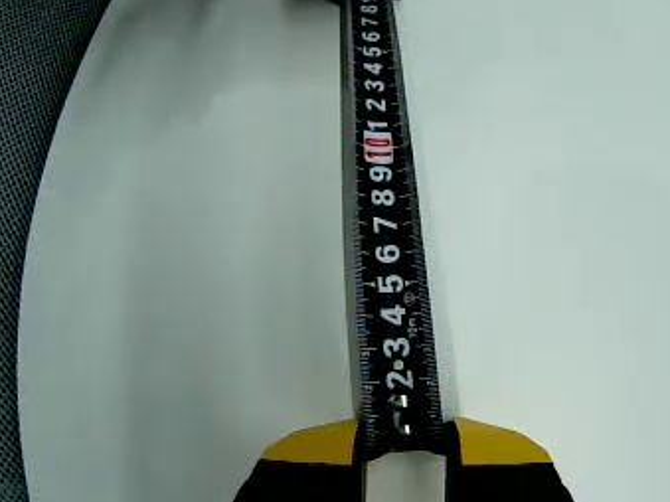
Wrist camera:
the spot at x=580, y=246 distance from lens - 0.134 metres.
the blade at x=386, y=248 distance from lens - 0.128 metres.
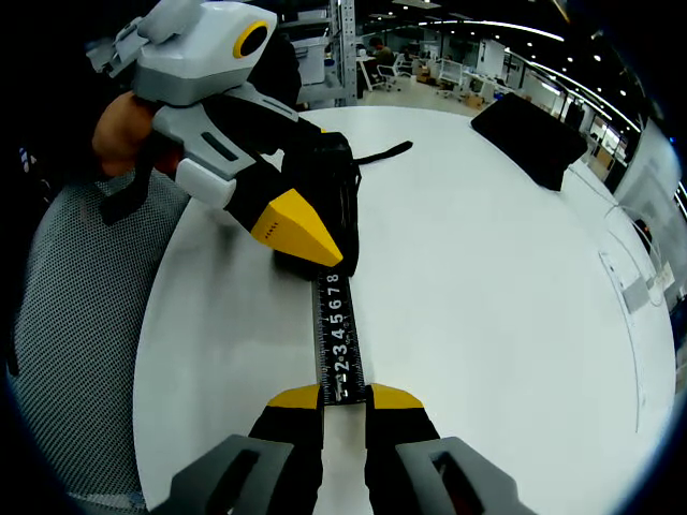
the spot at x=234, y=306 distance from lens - 0.163 metres.
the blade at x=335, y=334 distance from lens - 0.120 metres.
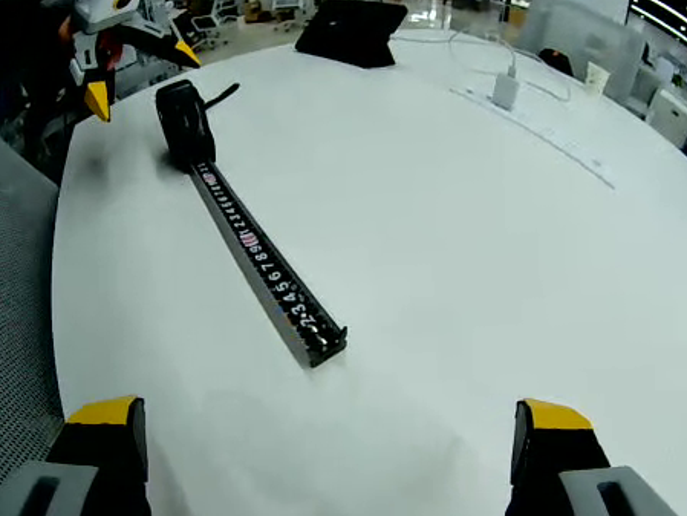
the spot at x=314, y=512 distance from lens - 0.125 metres.
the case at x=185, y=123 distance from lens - 0.275 metres.
